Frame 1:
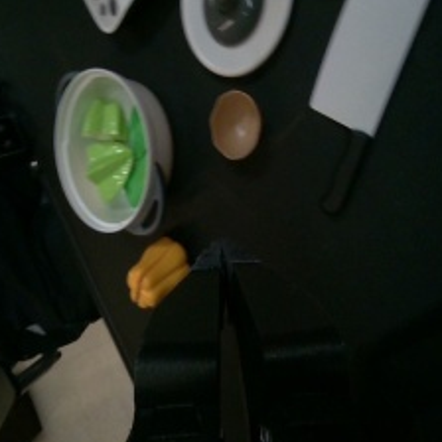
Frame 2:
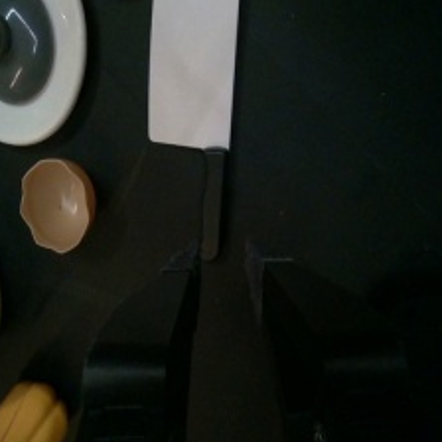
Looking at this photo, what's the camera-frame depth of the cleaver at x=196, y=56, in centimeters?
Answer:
19.1 cm
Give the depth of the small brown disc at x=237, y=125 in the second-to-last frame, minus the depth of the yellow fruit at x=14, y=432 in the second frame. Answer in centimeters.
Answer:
6.9 cm
